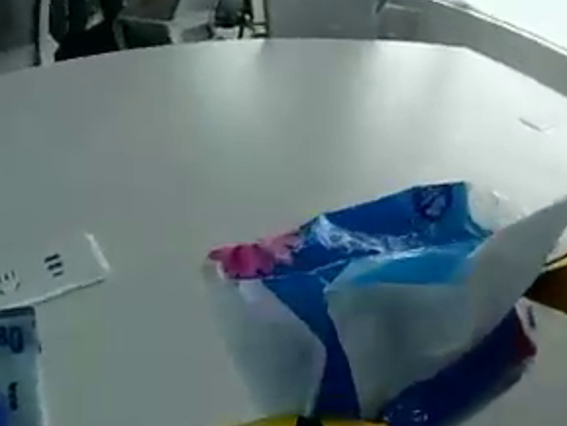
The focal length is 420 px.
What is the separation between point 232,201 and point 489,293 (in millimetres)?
306

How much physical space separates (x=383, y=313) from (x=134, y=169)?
0.371 metres

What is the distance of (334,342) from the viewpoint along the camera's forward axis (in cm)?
10.4

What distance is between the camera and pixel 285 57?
0.775 metres

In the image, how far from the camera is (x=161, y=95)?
58.0 cm

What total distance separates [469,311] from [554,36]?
219.6cm

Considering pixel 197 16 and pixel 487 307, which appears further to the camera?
pixel 197 16

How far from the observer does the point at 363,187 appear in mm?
426

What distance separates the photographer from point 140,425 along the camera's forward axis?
210 millimetres

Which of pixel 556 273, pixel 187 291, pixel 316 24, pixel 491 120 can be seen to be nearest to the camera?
pixel 556 273

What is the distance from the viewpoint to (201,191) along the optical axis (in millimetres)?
397

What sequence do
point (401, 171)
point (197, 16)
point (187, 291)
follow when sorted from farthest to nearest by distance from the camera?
point (197, 16) → point (401, 171) → point (187, 291)

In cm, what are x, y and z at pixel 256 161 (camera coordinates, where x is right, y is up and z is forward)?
(-3.0, 5.5, 44.7)

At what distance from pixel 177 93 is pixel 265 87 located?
138 millimetres

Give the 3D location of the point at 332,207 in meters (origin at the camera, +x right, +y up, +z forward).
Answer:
(0.046, 0.006, 0.394)

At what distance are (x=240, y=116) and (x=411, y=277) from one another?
45.9 centimetres

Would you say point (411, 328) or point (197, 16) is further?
point (197, 16)

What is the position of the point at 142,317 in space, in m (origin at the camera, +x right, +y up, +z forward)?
(-0.100, -0.072, 0.274)

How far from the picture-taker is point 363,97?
63.6 centimetres

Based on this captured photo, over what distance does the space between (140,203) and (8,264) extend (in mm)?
137

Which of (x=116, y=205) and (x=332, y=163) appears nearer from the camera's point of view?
(x=116, y=205)

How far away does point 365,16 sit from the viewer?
1.414 metres

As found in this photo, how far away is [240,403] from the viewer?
0.753 feet
